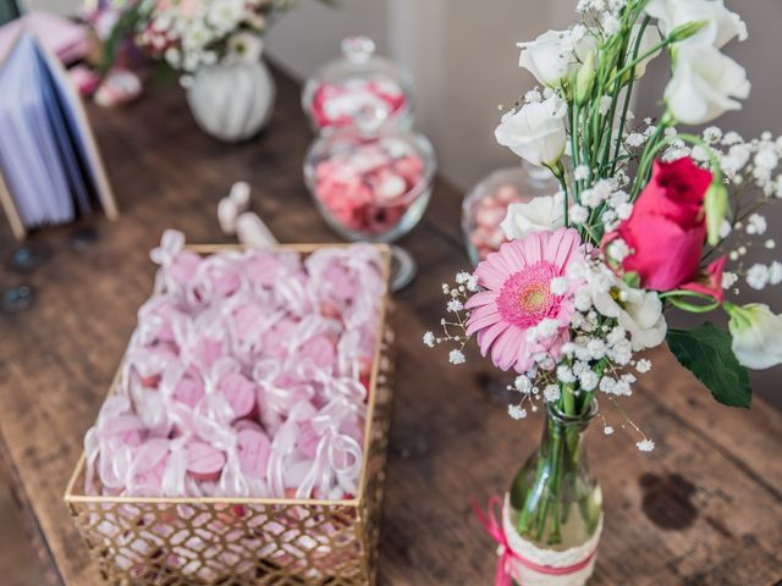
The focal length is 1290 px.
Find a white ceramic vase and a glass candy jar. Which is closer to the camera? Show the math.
White ceramic vase: pixel (232, 99), depth ~ 143.6 cm
Glass candy jar: pixel (373, 187), depth ~ 124.2 cm
Compare the depths: 124.2 < 143.6
Closer: glass candy jar
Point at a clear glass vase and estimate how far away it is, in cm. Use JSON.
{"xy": [557, 487], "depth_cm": 93.8}
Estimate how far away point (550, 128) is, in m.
0.809
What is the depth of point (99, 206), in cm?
141.1
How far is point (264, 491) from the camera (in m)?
0.981
